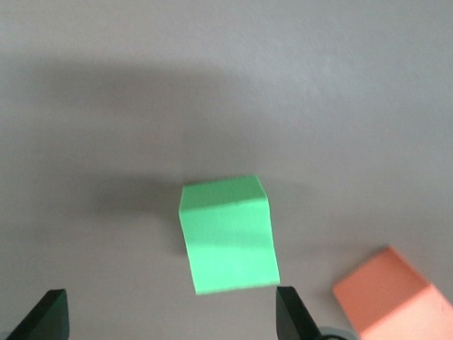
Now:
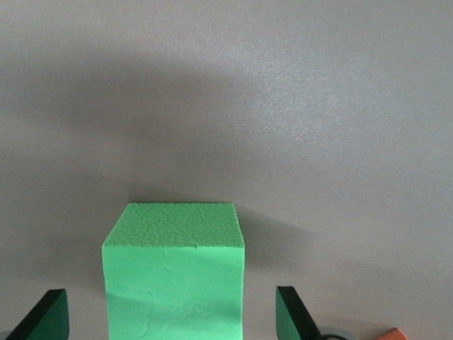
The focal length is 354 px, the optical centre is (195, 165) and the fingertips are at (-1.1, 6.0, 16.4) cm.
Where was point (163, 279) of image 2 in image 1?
[219, 227]
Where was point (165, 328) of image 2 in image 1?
[226, 257]
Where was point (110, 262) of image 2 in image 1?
[185, 220]
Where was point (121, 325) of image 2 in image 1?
[199, 259]
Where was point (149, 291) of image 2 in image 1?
[211, 236]
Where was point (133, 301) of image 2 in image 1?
[203, 243]
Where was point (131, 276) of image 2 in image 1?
[199, 228]
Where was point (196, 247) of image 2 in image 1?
[237, 205]
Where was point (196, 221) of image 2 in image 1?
[233, 190]
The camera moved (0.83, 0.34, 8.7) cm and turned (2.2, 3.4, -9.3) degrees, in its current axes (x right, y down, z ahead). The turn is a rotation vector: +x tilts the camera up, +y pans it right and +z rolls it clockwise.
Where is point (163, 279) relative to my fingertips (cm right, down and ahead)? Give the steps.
Match in image 1: (219, 227)
Lens distortion: small
Corrected for the turn = (219, 227) rotated by (-2.2, -3.4, 9.3) degrees = (187, 242)
Disparity in y = 242 - 279 = -37 px
Pixels from centre = 242 - 165 = 77 px
Depth = (focal length * move down - pixels from centre * move ahead) / disparity = (354 * 0.34 - 77 * 8.7) / (-37) = (120.36 - 669.9) / (-37) = -549.54 / (-37) = 14.9 cm
Right of the camera = (x - centre x) * depth / focal length = (163 - 195) * 14.9 / 354 = -1.3 cm
Down from the camera = (y - centre y) * depth / focal length = (279 - 165) * 14.9 / 354 = 4.8 cm
From the fingertips = (right, down, depth) - fingertips = (-1.3, 4.8, 14.9) - (-1.1, 6.0, 16.4) = (-0.2, -1.2, -1.5) cm
Between the fingers? maybe
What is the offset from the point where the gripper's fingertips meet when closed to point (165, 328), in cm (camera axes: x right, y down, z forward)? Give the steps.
Match in image 1: (226, 257)
Lens distortion: small
Corrected for the turn = (226, 257) rotated by (-2.2, -3.4, 9.3) degrees = (189, 274)
Disparity in y = 274 - 328 = -54 px
Pixels from centre = 274 - 165 = 109 px
Depth = (focal length * move down - pixels from centre * move ahead) / disparity = (354 * 0.34 - 109 * 8.7) / (-54) = (120.36 - 948.3) / (-54) = -827.94 / (-54) = 15.3 cm
Right of the camera = (x - centre x) * depth / focal length = (165 - 195) * 15.3 / 354 = -1.3 cm
Down from the camera = (y - centre y) * depth / focal length = (328 - 165) * 15.3 / 354 = 7.0 cm
From the fingertips = (right, down, depth) - fingertips = (-1.3, 7.0, 15.3) - (-1.1, 6.0, 16.4) = (-0.2, 1.0, -1.1) cm
Between the fingers? yes
